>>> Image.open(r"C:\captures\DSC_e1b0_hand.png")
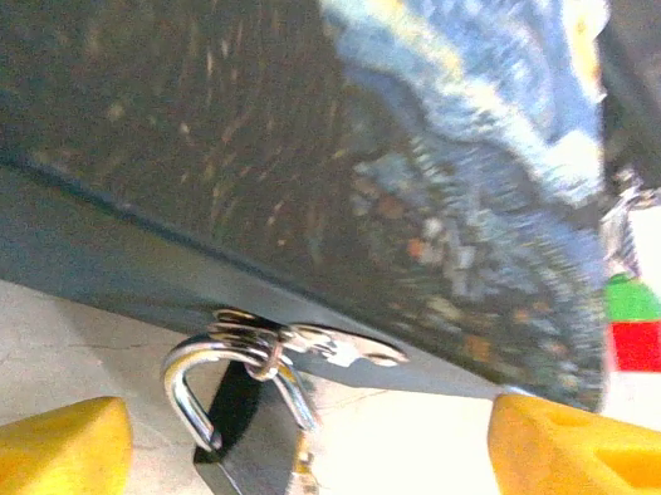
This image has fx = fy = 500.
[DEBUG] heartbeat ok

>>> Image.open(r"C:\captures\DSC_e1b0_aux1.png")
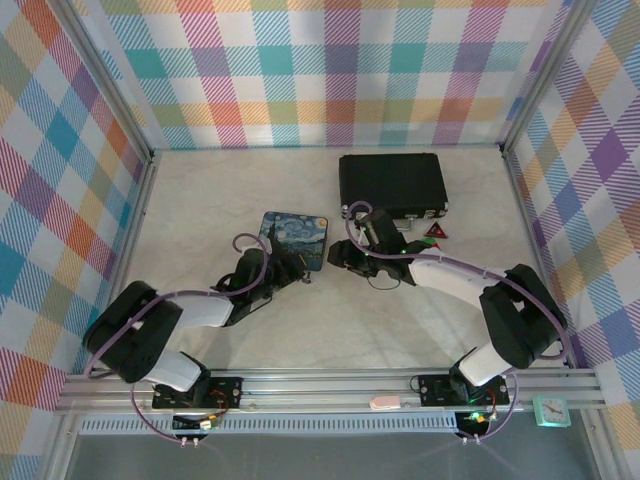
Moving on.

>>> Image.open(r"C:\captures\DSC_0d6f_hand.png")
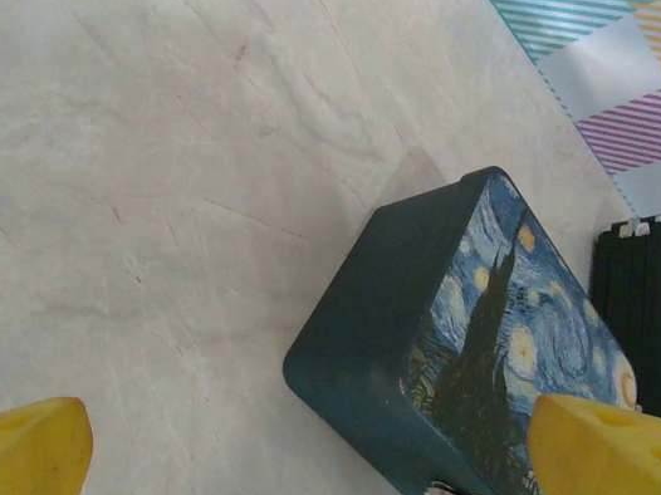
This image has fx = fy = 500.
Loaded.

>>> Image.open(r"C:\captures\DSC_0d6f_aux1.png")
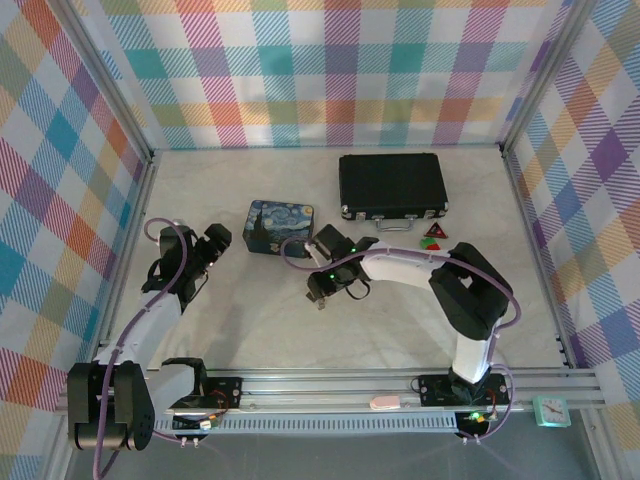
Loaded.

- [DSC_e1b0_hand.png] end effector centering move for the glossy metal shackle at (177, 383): 0.025m left; 0.006m up
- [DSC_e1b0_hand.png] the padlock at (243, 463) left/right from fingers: 0.014m left
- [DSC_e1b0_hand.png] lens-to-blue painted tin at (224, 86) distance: 0.052m
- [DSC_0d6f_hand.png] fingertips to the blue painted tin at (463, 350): 0.114m
